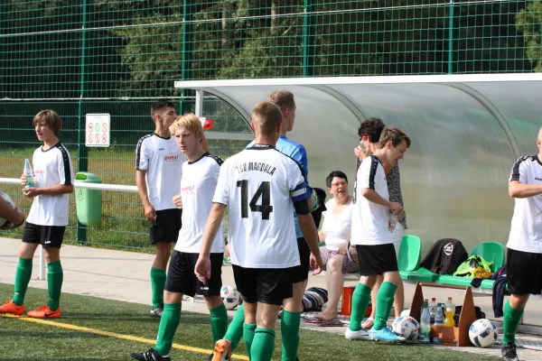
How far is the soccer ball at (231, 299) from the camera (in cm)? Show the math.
Endpoints: (230, 285), (230, 310)
Physical span ≈ 21.8 cm
Span in the image = 310 - 285 = 25 px
Focal length ≈ 1910 px
Depth = focal length × physical span / span in the image = 1910 × 21.8 / 25 = 1665.5 cm
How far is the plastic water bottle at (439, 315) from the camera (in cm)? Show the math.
Endpoints: (440, 302), (439, 325)
Physical span ≈ 17.5 cm
Span in the image = √((440 - 439)² + (325 - 302)²) = 23 px
Depth = focal length × physical span / span in the image = 1910 × 17.5 / 23 = 1453.3 cm
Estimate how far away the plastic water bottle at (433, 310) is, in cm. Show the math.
Endpoints: (433, 297), (433, 324)
Physical span ≈ 21.3 cm
Span in the image = 324 - 297 = 27 px
Depth = focal length × physical span / span in the image = 1910 × 21.3 / 27 = 1506.8 cm
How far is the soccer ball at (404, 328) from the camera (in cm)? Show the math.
Endpoints: (392, 328), (419, 328)
Physical span ≈ 20.9 cm
Span in the image = 419 - 392 = 27 px
Depth = focal length × physical span / span in the image = 1910 × 20.9 / 27 = 1478.5 cm
